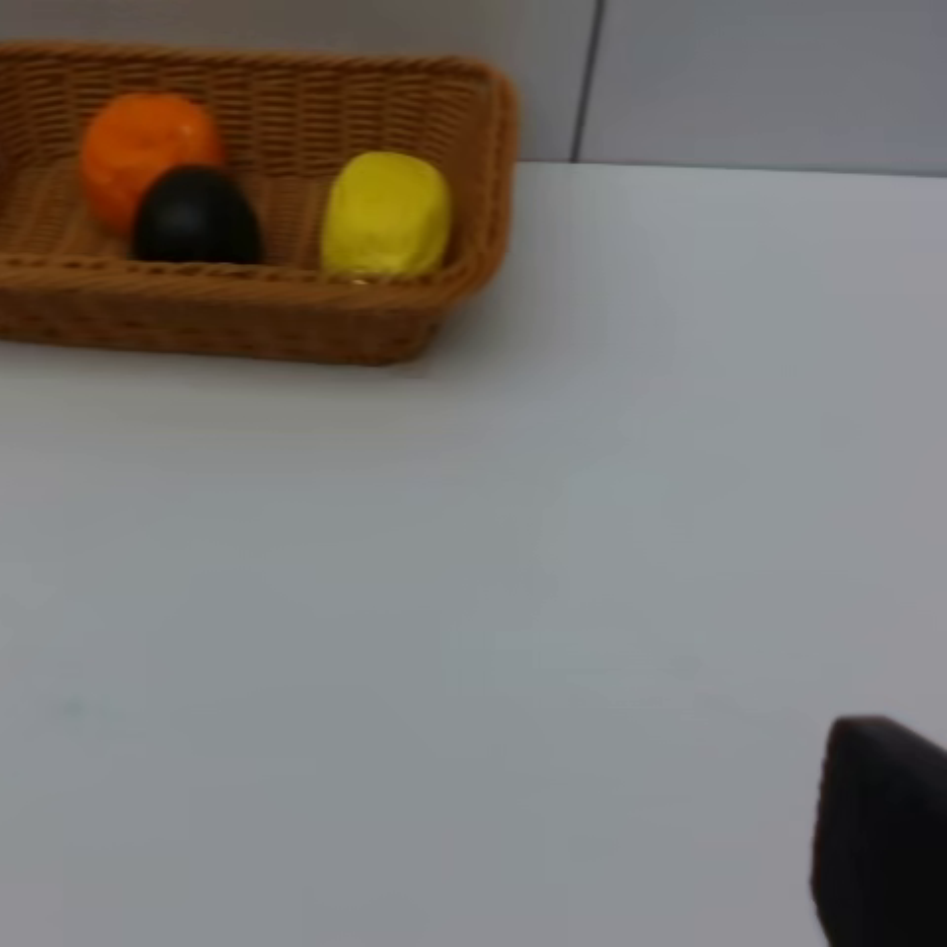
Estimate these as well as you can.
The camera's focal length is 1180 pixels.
[INFO] the yellow lemon left/right of gripper: right
[INFO] TCP lateral offset to the dark round fruit: left: 5.2cm
[INFO] lens-to-dark round fruit distance: 51.6cm
[INFO] sideways alignment to the orange-tan basket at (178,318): left: 6.3cm
[INFO] forward distance from the fingertips along the approach axis to the orange-tan basket: 41.3cm
